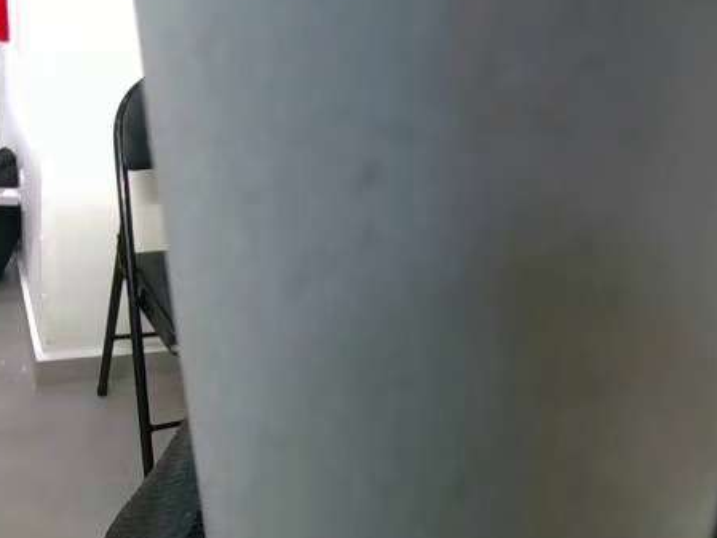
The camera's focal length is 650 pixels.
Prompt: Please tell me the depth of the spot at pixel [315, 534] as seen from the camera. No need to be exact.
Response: It's about 0.06 meters away.

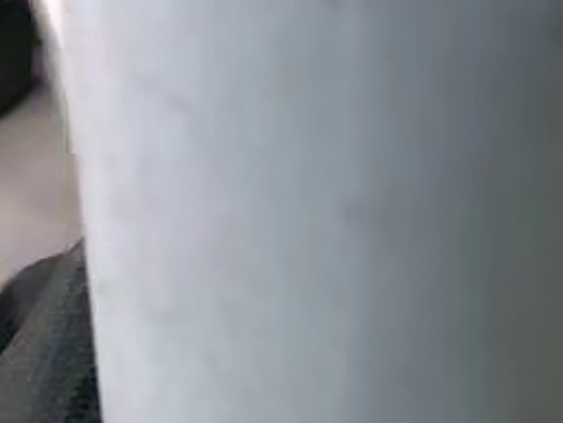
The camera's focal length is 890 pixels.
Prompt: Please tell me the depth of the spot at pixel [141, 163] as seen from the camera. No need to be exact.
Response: It's about 0.06 meters away.

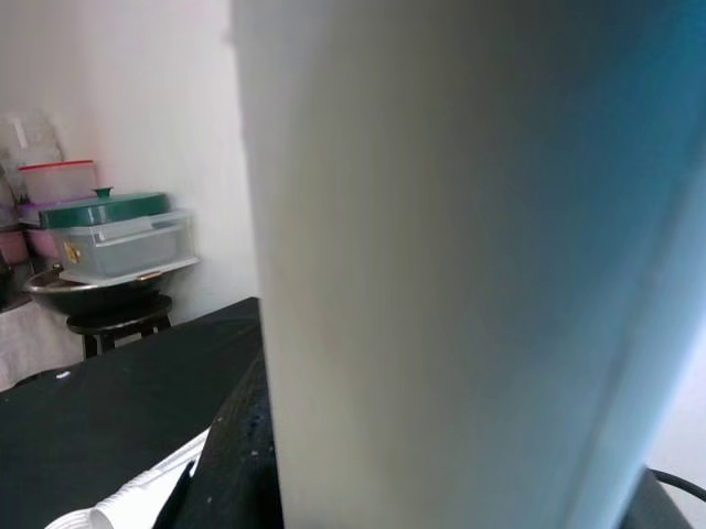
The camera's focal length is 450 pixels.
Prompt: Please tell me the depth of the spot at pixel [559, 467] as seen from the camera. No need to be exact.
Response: It's about 0.06 meters away.

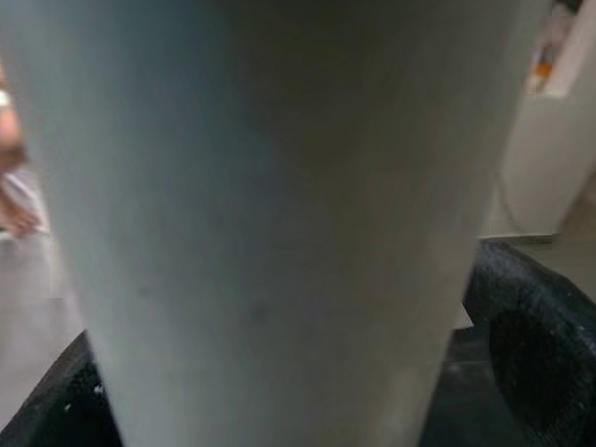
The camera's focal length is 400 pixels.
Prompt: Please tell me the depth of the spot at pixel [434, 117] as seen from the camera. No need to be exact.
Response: It's about 0.05 meters away.

